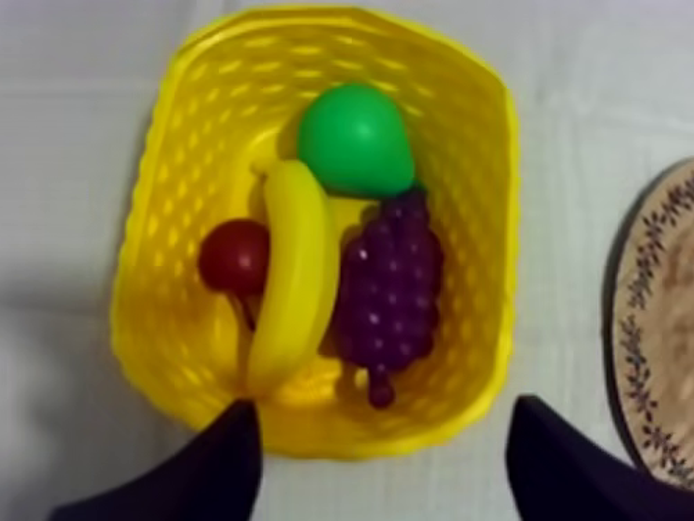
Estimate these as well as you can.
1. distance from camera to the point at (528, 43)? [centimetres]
35.6 centimetres
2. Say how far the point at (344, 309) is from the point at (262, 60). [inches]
6.1 inches
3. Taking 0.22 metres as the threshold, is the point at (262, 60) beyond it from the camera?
yes
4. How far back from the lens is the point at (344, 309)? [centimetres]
29.6 centimetres
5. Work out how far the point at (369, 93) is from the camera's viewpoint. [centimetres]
31.3 centimetres
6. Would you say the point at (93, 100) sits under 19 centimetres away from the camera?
no
